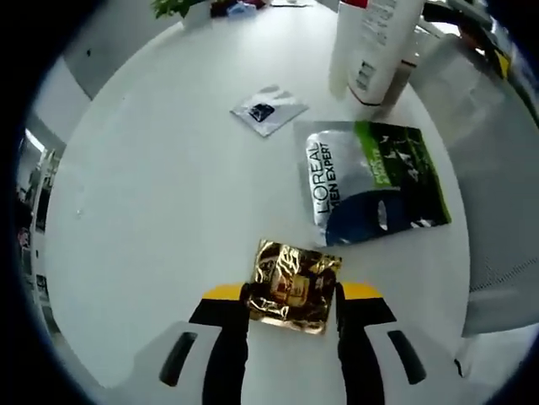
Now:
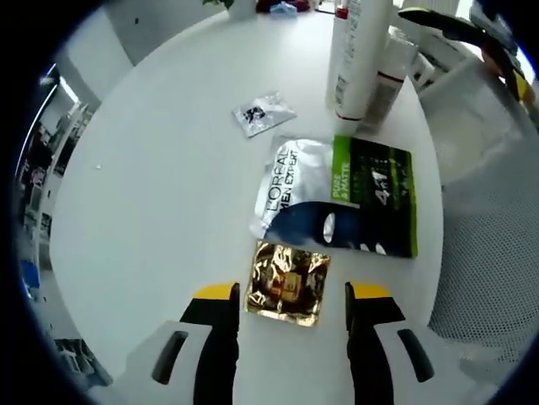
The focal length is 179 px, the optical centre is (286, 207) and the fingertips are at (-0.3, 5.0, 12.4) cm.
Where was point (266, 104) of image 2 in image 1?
[271, 99]
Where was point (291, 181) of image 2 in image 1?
[334, 177]
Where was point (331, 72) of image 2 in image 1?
[339, 60]
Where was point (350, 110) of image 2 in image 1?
[374, 96]
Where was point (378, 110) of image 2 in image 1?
[392, 93]
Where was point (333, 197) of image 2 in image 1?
[377, 184]
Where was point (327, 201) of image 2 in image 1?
[373, 189]
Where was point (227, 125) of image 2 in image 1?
[233, 127]
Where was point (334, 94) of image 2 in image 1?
[352, 81]
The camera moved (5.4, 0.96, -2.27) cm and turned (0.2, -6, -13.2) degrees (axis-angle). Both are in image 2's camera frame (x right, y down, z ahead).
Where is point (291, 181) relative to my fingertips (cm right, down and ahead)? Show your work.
Match in image 1: (334, 177)
Lens distortion: small
Corrected for the turn = (334, 177) rotated by (-0.2, 6, 13.2) degrees = (360, 191)
Shift in x = 360 − 291 = 69 px
Pixels from centre = 360 − 286 = 74 px
Depth = (focal length × move right − pixels from centre × move ahead) ÷ shift = (179 × 5.4 − 74 × (-2.27)) ÷ 69 = (966.6 − (-167.98)) ÷ 69 = 1134.58 ÷ 69 = 16.4 cm
Right of the camera = (x − centre x) × depth ÷ focal length = (291 − 286) × 16.4 ÷ 179 = 0.5 cm
Down from the camera = (y − centre y) × depth ÷ focal length = (181 − 207) × 16.4 ÷ 179 = -2.4 cm
Offset = (right, down, depth) − fingertips = (0.5, -2.4, 16.4) − (-0.3, 5.0, 12.4) = (0.8, -7.4, 4.0) cm
Would closing now pinch that exact spot? no
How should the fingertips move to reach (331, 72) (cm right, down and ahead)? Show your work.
Match in image 1: (339, 60)
Lens distortion: too large to triangulate
Depth by eye ≈ 14.8 cm
Right of the camera ≈ 4.8 cm
Down from the camera ≈ -14.7 cm
Offset = (right, down, depth) − fingertips = (4.8, -14.7, 14.8) − (-0.3, 5.0, 12.4) = (5.1, -19.7, 2.4) cm
Would closing now pinch that exact spot? no
